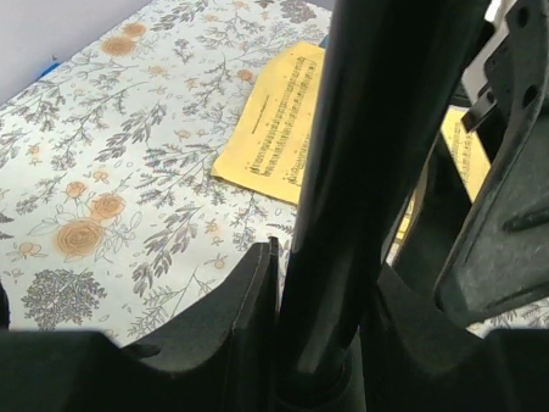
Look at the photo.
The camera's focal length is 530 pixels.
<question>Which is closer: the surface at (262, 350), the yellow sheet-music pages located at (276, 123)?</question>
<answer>The surface at (262, 350).</answer>
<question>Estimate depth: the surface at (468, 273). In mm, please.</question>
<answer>152 millimeters.</answer>
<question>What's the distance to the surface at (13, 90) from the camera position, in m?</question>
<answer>0.603 meters.</answer>
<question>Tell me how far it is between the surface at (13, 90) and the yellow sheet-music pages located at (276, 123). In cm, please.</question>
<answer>29.3 centimeters.</answer>
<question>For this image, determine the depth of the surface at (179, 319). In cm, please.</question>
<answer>9.2 centimeters.</answer>
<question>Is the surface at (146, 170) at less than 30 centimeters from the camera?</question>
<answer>No.</answer>
